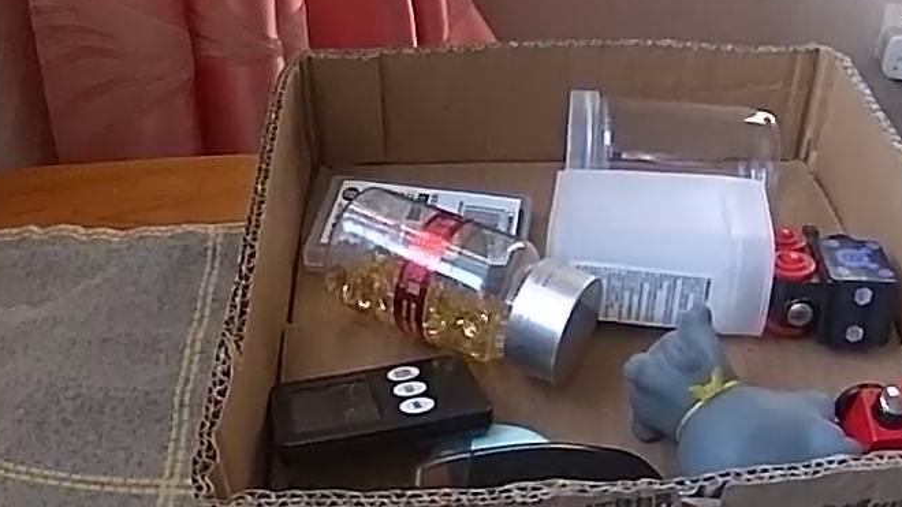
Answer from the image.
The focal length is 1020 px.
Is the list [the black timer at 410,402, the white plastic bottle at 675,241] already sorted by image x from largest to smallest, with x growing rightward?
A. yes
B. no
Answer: B.
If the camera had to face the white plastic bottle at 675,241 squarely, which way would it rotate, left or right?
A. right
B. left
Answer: A.
